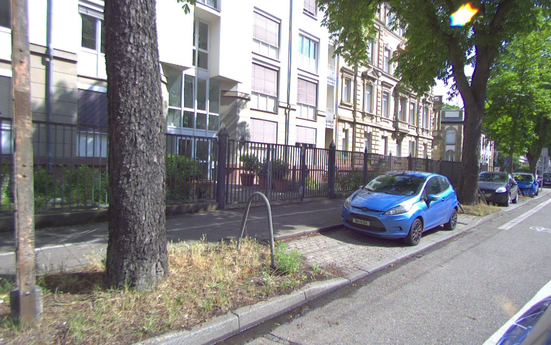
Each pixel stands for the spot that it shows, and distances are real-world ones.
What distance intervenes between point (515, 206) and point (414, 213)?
10.4m

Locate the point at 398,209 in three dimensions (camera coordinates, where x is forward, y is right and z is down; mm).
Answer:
(6422, 2512, 717)

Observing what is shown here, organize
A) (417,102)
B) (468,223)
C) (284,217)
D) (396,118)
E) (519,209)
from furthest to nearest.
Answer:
(417,102) > (396,118) > (519,209) > (468,223) > (284,217)

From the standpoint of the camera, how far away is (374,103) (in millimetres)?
26143

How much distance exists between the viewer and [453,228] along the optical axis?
821 cm

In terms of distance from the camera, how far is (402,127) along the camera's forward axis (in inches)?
1155

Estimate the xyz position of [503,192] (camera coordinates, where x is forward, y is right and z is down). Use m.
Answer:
(13.68, 9.93, 0.81)

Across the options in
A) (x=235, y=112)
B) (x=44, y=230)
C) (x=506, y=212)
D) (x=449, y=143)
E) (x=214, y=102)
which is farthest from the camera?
(x=449, y=143)

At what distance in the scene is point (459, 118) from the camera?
1735 inches

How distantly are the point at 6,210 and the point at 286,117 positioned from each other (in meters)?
15.0

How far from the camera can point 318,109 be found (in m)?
21.3

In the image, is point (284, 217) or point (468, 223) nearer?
point (284, 217)

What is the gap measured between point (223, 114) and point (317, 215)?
9.72 meters

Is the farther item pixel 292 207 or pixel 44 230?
pixel 292 207

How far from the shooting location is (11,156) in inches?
396

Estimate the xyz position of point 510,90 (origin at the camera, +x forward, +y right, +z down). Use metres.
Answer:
(17.32, 12.96, -4.34)

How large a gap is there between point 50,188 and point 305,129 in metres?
15.8

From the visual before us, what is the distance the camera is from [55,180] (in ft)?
20.4

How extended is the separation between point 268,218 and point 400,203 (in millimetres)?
3052

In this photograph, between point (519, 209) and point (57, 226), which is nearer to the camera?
point (57, 226)

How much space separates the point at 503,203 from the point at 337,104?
11996 mm

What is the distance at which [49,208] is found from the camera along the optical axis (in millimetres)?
6154

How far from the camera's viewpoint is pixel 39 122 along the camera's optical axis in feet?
19.6
